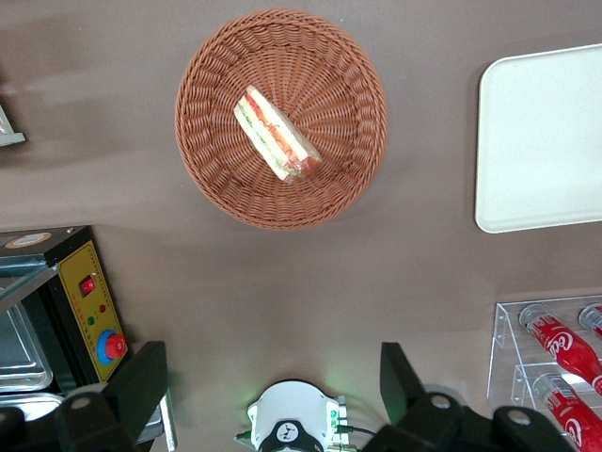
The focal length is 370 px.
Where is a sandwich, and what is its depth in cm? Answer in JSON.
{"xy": [277, 134], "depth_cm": 46.2}
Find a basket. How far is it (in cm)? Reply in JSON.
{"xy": [328, 66], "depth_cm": 50.9}
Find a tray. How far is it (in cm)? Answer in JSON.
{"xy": [545, 141], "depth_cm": 55.1}
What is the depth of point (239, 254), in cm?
63.3
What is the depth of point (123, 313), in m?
0.683
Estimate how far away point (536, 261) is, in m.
0.627
